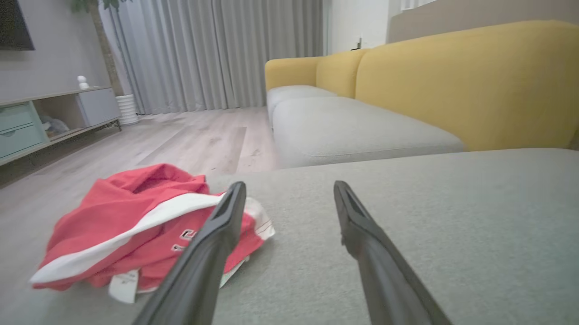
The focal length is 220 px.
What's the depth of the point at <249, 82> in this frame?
Roughly 342.3cm.

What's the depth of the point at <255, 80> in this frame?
Roughly 342.4cm.

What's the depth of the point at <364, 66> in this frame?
Roughly 142.8cm.

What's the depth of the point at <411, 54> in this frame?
Roughly 98.5cm.

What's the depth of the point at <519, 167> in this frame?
Roughly 38.5cm.

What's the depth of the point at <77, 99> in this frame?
Roughly 188.5cm.

